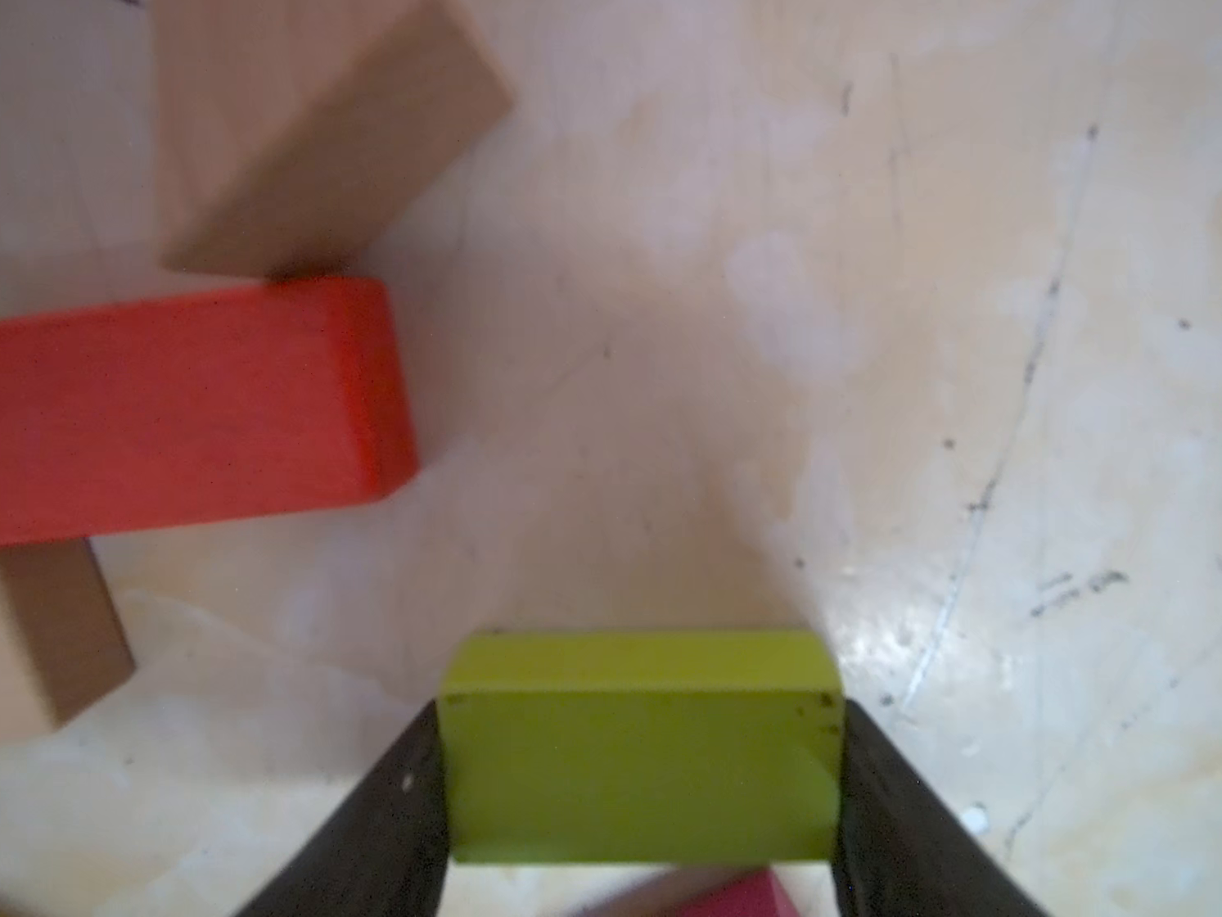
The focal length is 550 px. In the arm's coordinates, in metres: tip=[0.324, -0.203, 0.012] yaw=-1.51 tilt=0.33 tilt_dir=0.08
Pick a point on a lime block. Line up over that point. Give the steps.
Lime block: pixel (638, 777)
Going straight down, the gripper lands at: (639, 732)
Error right in the picture ~ 0.000 m
Error up in the picture ~ 0.002 m
Picture right, in the arm's axes = (cos(yaw), sin(yaw)) = (cos(-1.51), sin(-1.51)) = (0.061, -0.998)
Picture up, in the arm's axes = (-sin(yaw), cos(yaw)) = (0.998, 0.061)
Move = error right * picture right + error up * picture up = 0.000 * (0.061, -0.998) + 0.002 * (0.998, 0.061) = (0.002, 0.000) m
New position = tip + move = (0.324, -0.203) + (0.002, 0.000) = (0.326, -0.203) m
Length of the move = sqrt(0.002**2 + 0.000**2) = 0.002 m
Lined up before moving (within 0.02 m)? 0.002 < 0.02, so yes
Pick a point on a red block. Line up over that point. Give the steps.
Red block: pixel (166, 409)
Going straight down, the gripper lands at: (639, 732)
Error right in the picture ~ -0.064 m
Error up in the picture ~ 0.054 m
Picture right, in the arm's axes = (cos(yaw), sin(yaw)) = (cos(-1.51), sin(-1.51)) = (0.061, -0.998)
Picture up, in the arm's axes = (-sin(yaw), cos(yaw)) = (0.998, 0.061)
Move = error right * picture right + error up * picture up = -0.064 * (0.061, -0.998) + 0.054 * (0.998, 0.061) = (0.050, 0.067) m
New position = tip + move = (0.324, -0.203) + (0.050, 0.067) = (0.374, -0.136) m
Length of the move = sqrt(0.050**2 + 0.067**2) = 0.084 m
Lined up before moving (within 0.02 m)? 0.084 >= 0.02, so no
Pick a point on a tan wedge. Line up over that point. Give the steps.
Tan wedge: pixel (301, 105)
Going straight down, the gripper lands at: (639, 732)
Error right in the picture ~ -0.033 m
Error up in the picture ~ 0.084 m
Picture right, in the arm's axes = (cos(yaw), sin(yaw)) = (cos(-1.51), sin(-1.51)) = (0.061, -0.998)
Picture up, in the arm's axes = (-sin(yaw), cos(yaw)) = (0.998, 0.061)
Move = error right * picture right + error up * picture up = -0.033 * (0.061, -0.998) + 0.084 * (0.998, 0.061) = (0.082, 0.038) m
New position = tip + move = (0.324, -0.203) + (0.082, 0.038) = (0.406, -0.165) m
Length of the move = sqrt(0.082**2 + 0.038**2) = 0.090 m
Lined up before moving (within 0.02 m)? 0.090 >= 0.02, so no
